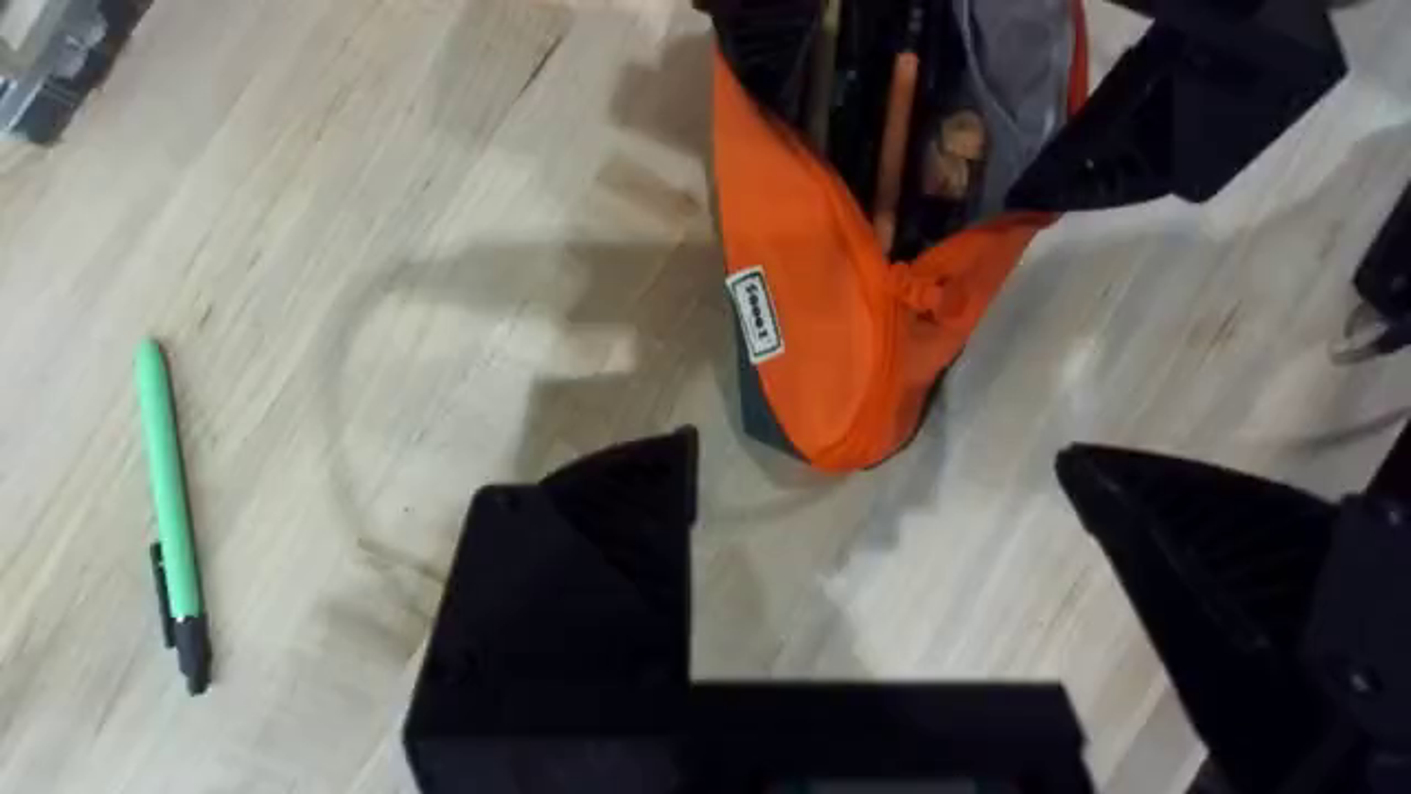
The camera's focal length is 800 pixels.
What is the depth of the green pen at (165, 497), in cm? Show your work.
Actual span ≈ 14.4 cm
Opposite edges: (142, 343), (195, 694)
Span in the image = √((195 - 142)² + (694 - 343)²) = 355 px
Distance from the camera = focal length · actual span / span in the image = 800 · 14.4 / 355 = 32.5 cm
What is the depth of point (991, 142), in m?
0.33
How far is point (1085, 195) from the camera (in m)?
0.28
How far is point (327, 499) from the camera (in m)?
0.34
